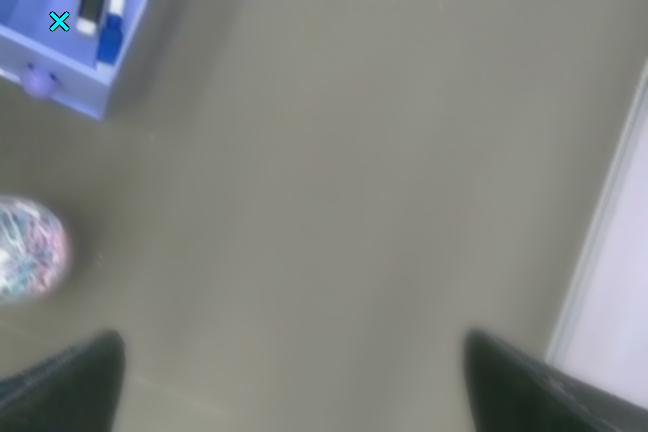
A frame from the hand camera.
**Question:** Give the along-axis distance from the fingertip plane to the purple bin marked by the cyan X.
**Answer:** about 262 millimetres

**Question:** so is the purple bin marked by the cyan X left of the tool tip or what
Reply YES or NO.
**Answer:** YES

